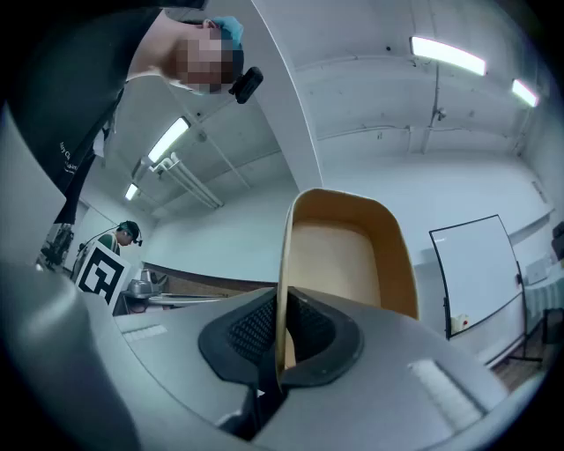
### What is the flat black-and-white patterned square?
It looks like a printed visual marker.

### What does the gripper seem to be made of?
Black plastic or rubber

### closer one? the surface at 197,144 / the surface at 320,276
The surface at 320,276

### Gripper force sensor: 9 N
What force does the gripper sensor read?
The gripper force sensor reads 9 N.

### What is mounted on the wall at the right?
A whiteboard

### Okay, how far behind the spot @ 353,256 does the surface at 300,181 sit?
Roughly 0.95 metres

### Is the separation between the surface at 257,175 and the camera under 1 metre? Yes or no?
No

